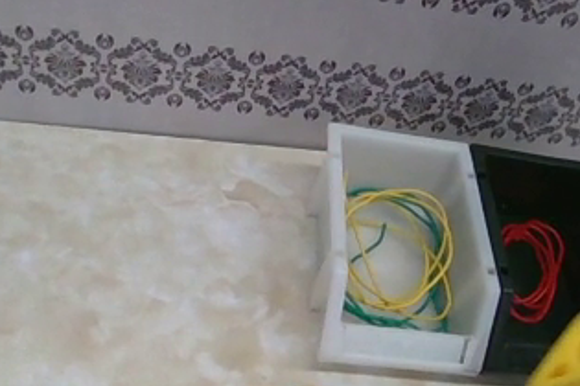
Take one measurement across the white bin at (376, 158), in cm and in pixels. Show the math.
Real size ≈ 18.5 cm
Opposite edges: (396, 368), (415, 137)
Apparent size = √((415 − 396)² + (368 − 137)²) = 232 px
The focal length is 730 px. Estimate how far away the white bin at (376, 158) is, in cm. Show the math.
Distance = focal length × real size / apparent size = 730 × 18.5 / 232 = 58.2 cm
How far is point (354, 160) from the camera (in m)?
0.596
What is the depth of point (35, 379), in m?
0.483
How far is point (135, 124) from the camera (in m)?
0.630
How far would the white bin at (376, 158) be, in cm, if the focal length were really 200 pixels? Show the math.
Distance = focal length × real size / apparent size = 200 × 18.5 / 232 = 15.9 cm
